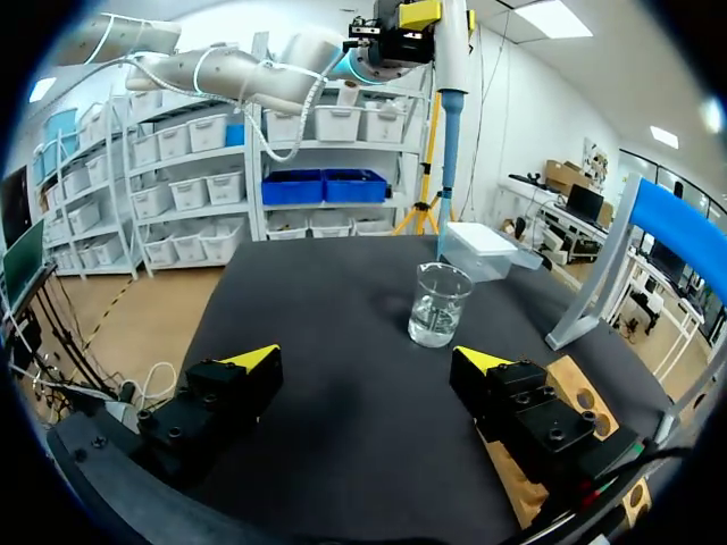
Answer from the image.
1. Compute the depth difference, point <177, 221> minus point <406, 395>. Answer in m. A rough figure will do. Just the number.
1.4
2. Please tell me whether point <432, 397> or point <189, 161> is farther from the camera.
point <189, 161>
3. What depth would a depth sensor at the camera report for point <317, 216>? Answer in m. A rough figure will do. Just the number.
1.9
